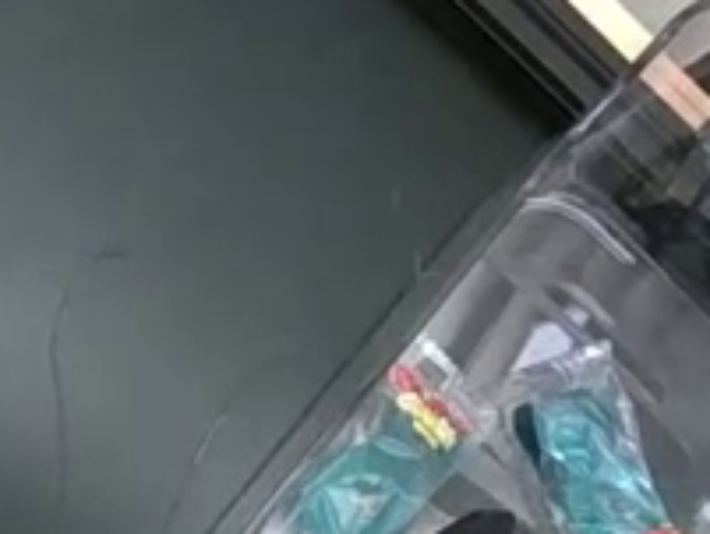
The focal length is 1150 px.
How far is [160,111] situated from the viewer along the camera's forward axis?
0.961 feet

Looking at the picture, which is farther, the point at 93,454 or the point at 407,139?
the point at 407,139

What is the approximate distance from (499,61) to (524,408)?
97 mm

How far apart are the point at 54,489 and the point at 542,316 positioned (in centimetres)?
12.0

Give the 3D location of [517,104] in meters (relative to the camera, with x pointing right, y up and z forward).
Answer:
(0.045, 0.045, 0.320)

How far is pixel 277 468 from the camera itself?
28.1cm

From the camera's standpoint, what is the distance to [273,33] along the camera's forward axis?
305 mm

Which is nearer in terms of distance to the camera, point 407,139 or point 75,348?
point 75,348

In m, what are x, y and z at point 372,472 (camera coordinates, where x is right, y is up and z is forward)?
(0.005, -0.048, 0.275)

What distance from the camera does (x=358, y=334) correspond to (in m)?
0.295

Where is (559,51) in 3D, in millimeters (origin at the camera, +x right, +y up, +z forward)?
(55, 58, 312)

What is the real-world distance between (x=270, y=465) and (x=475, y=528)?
0.187m

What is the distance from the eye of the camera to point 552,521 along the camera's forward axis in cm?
28.1

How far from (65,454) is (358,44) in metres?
0.123

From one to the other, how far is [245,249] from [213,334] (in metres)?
0.022

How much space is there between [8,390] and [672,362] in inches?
6.48

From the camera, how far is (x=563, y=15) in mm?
312

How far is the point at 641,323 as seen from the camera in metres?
0.312

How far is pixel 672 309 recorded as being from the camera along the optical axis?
12.44 inches

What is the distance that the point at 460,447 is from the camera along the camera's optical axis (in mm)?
280

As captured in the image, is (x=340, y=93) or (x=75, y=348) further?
(x=340, y=93)
